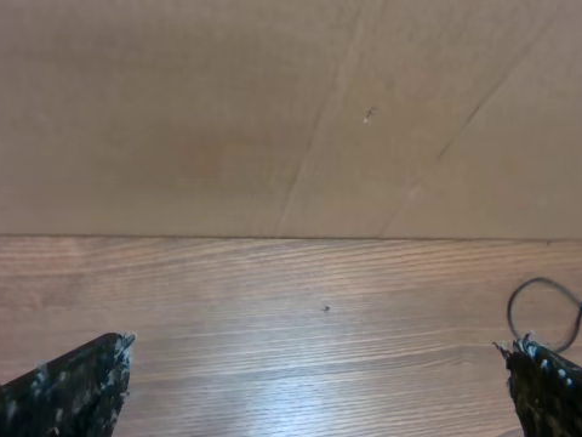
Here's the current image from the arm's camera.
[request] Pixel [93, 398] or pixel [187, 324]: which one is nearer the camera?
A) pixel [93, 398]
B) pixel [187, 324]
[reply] A) pixel [93, 398]
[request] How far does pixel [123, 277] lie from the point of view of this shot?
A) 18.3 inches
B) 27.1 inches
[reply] A) 18.3 inches
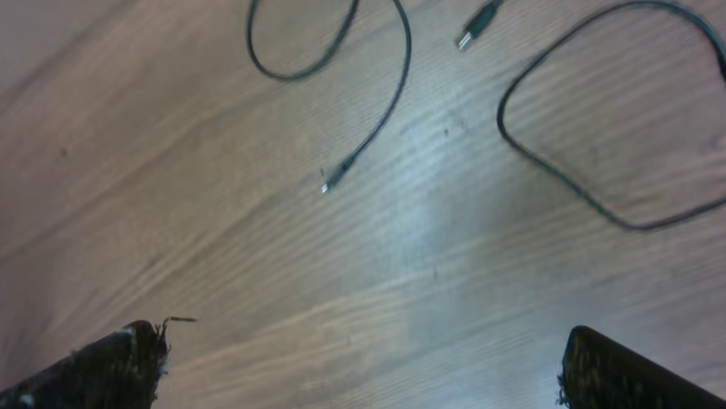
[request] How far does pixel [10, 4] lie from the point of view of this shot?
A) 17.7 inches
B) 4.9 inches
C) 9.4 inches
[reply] A) 17.7 inches
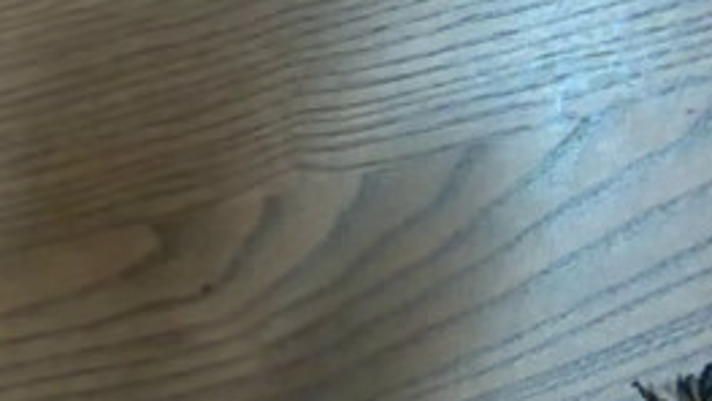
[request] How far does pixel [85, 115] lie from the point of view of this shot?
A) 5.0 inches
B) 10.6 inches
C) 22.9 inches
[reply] B) 10.6 inches
